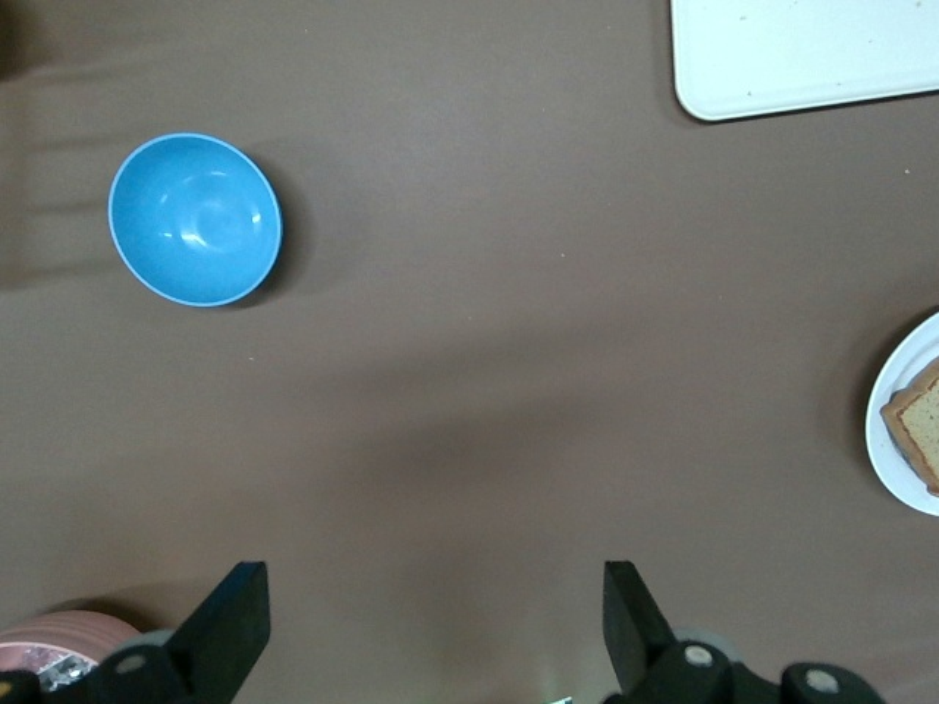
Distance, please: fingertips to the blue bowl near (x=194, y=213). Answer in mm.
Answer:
Around 443 millimeters.
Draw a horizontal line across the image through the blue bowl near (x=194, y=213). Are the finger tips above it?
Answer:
No.
